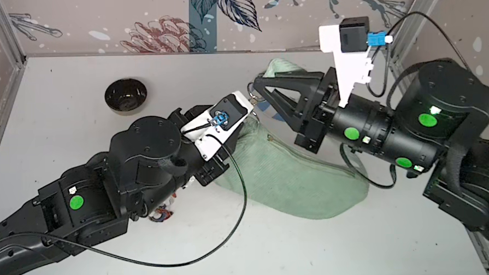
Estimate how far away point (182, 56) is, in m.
1.280
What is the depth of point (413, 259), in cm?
85.5
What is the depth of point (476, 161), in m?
0.397
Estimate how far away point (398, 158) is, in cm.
42.3
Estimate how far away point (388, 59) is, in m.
1.241
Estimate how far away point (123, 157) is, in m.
0.390
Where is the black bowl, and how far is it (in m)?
(121, 93), 1.076 m
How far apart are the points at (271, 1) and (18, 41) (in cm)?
78.6
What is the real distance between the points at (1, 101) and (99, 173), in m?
0.849
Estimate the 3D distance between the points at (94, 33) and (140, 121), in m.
0.859
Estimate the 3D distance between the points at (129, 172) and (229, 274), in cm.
54.1
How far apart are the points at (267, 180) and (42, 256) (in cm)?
36.6
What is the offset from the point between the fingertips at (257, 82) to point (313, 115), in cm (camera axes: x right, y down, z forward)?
5.8, 3.8, -4.1
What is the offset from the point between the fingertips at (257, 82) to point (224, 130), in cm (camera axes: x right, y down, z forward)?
-4.4, 5.6, -4.1
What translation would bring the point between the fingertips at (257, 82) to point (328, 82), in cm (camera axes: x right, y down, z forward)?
7.5, 0.0, -4.2
